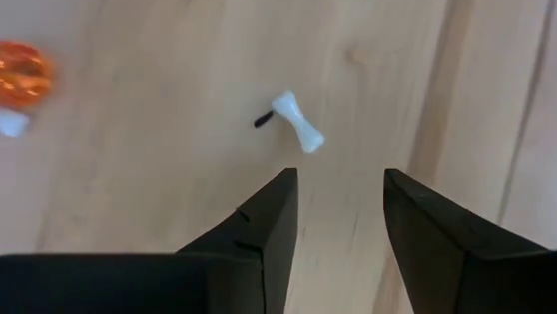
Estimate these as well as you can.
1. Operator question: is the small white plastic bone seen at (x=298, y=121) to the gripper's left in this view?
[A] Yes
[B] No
A
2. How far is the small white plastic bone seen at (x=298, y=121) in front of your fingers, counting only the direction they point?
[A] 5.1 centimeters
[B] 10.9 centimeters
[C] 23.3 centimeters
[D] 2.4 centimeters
D
